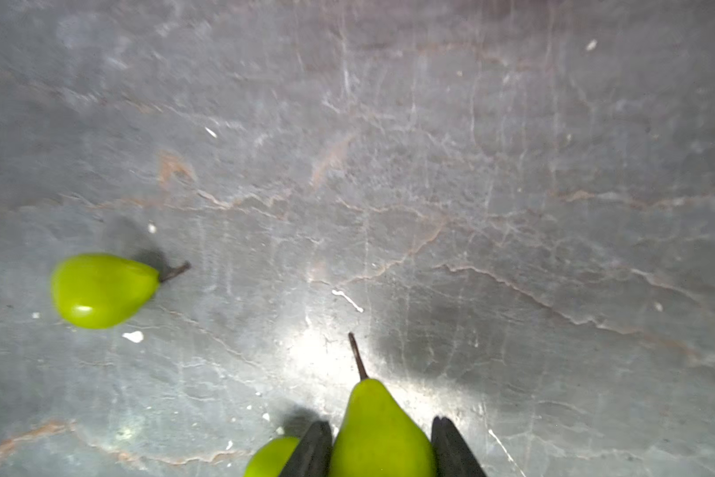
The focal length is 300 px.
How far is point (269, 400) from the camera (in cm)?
14.2
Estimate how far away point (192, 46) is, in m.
0.128
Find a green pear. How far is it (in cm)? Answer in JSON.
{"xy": [382, 474], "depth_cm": 7.2}
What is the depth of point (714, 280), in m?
0.102
